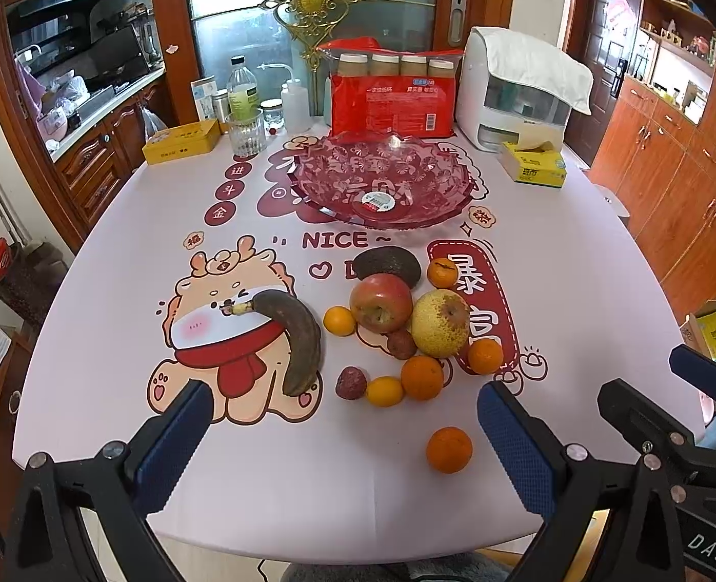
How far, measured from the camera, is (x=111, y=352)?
31.5cm

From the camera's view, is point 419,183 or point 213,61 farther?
point 213,61

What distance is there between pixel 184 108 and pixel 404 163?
61.4cm

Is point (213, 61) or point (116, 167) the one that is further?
point (116, 167)

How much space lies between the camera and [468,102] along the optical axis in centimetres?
59.1

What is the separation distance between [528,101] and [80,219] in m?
1.642

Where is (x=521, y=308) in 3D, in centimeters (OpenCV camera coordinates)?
(21.9, 2.2, 38.2)

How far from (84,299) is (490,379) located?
587mm

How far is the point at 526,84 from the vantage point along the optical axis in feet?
1.511

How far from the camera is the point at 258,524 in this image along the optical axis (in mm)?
224

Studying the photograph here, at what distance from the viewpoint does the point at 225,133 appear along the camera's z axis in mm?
667

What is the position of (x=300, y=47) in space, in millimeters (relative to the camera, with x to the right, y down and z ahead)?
(-131, -598, 597)

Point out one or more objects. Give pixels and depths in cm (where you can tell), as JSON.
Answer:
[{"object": "avocado", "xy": [389, 265], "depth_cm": 35.5}, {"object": "blemished pear", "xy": [440, 323], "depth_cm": 29.5}, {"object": "browned banana", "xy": [304, 341], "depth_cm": 31.3}, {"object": "red glass bowl", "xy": [446, 202]}, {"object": "apple", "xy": [381, 302], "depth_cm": 31.2}, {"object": "table", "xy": [86, 335], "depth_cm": 32.5}]

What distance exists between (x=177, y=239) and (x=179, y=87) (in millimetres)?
508

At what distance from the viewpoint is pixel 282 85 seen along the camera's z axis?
0.615 metres

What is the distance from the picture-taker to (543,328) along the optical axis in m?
0.364

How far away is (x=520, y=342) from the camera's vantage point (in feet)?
1.151

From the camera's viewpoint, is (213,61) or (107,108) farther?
(107,108)
